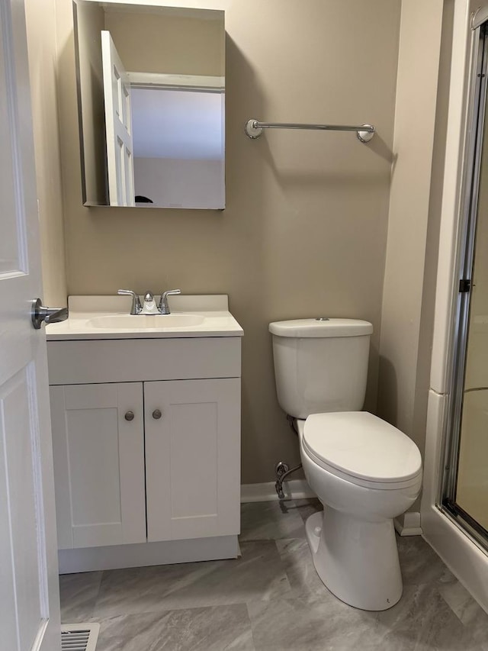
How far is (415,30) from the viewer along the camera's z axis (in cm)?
171

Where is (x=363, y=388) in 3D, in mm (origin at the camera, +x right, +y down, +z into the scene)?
(458, 240, 1854)

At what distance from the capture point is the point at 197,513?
1.57m

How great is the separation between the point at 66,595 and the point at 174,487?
0.46 m

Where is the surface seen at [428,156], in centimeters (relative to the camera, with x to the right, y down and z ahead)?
(63, -58, 164)

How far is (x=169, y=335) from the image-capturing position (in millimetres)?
1457

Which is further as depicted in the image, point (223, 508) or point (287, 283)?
point (287, 283)

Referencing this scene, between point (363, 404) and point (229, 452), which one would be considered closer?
point (229, 452)

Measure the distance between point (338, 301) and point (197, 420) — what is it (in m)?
0.81

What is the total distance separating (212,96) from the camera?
1.74 metres

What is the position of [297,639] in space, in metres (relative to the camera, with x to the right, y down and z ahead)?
(0.15, 0.87, 1.34)

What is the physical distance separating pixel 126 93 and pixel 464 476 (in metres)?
1.83

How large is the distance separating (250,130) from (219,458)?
1.18 m

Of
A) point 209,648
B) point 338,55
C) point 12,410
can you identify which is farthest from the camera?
point 338,55

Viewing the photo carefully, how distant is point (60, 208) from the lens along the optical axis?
1735 millimetres

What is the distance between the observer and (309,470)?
1.50 metres

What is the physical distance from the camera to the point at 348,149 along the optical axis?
189 cm

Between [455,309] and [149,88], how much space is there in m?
1.32

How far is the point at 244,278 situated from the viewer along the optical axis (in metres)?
1.91

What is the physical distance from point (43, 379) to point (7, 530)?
1.03 feet

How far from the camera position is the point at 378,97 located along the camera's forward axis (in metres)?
1.87

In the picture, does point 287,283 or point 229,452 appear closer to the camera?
point 229,452

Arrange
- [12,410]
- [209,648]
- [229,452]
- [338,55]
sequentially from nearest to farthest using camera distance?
1. [12,410]
2. [209,648]
3. [229,452]
4. [338,55]
